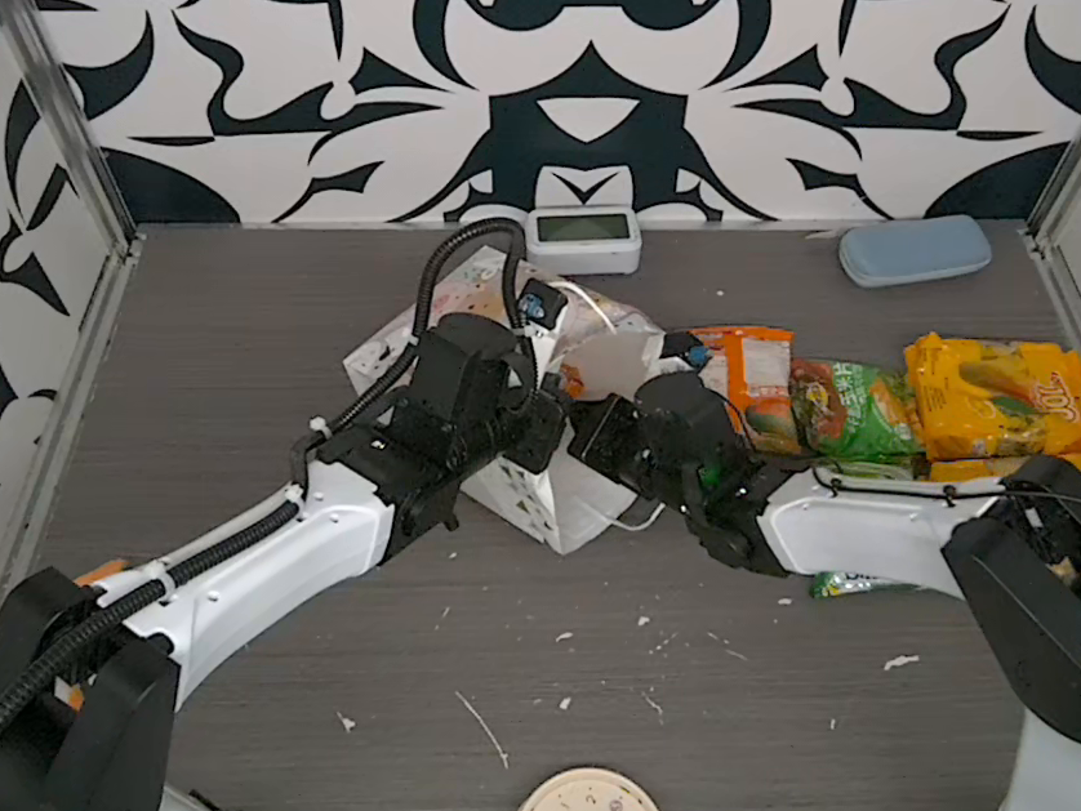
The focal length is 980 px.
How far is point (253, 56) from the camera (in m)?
1.087
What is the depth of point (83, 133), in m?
1.145
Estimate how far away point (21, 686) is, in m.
0.405
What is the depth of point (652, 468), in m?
0.815
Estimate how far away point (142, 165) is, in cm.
120.2
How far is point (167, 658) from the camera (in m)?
0.444
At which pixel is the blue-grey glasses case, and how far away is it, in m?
(872, 254), 1.175 m
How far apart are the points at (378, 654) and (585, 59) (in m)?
0.669
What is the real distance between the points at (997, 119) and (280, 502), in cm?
97.9
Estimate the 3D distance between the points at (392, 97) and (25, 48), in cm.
38.9
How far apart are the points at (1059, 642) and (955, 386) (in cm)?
56.7
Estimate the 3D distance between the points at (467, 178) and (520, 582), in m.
0.529
